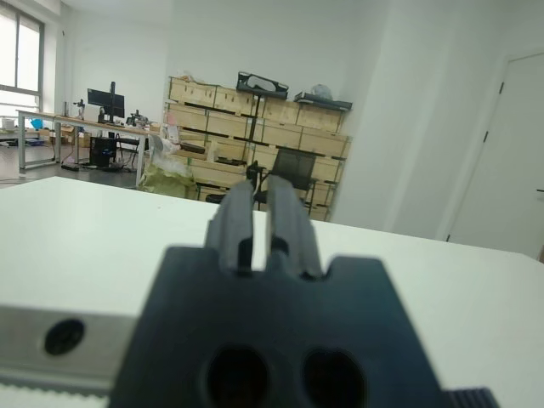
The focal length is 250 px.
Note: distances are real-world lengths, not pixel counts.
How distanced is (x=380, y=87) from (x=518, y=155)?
1.19 meters

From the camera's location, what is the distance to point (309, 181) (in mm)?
2349

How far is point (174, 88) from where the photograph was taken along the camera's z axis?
2.71m

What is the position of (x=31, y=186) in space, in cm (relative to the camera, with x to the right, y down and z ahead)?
(-48.8, -4.0, 53.5)

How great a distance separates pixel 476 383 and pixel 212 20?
10.942 feet

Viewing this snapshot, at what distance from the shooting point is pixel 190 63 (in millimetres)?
2798

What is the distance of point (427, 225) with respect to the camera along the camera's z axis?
2471mm

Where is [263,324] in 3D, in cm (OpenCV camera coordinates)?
(0.1, 2.3, 4.8)

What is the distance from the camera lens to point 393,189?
2.48 meters

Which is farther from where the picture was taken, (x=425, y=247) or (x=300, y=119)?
(x=300, y=119)

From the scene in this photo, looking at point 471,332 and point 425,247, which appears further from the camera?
point 425,247

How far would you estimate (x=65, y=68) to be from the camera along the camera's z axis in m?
4.15

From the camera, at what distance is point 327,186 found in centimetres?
271.8

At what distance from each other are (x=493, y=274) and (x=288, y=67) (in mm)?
2806

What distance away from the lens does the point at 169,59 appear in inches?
110.75

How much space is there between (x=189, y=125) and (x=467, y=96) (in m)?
2.68

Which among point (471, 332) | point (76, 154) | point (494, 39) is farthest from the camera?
point (76, 154)

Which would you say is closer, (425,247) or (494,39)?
(425,247)

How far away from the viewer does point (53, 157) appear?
3.70 meters

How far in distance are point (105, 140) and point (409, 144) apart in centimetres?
399.9

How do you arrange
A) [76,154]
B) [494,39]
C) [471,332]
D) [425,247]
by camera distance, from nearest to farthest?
[471,332] → [425,247] → [494,39] → [76,154]

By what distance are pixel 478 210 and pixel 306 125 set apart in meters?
1.72

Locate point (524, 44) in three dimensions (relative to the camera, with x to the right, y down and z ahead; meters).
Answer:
(2.119, -1.273, 1.853)
